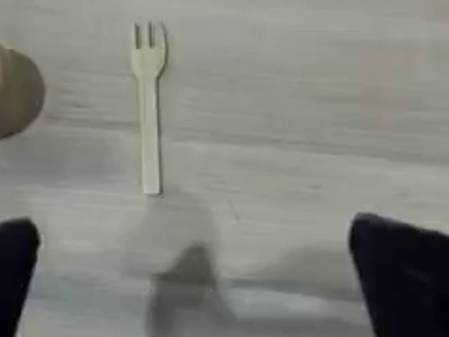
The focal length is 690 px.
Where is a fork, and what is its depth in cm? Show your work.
Pixel: (148, 38)
Opposite edges: (148, 23), (148, 194)
Size in the image = 194 - 23 = 171 px
Actual size ~ 11.0 cm
Depth = focal length * actual size / size in the image = 690 * 11.0 / 171 = 44.4 cm
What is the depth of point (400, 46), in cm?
43.3
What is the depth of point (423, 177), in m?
0.423
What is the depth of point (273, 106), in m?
0.433
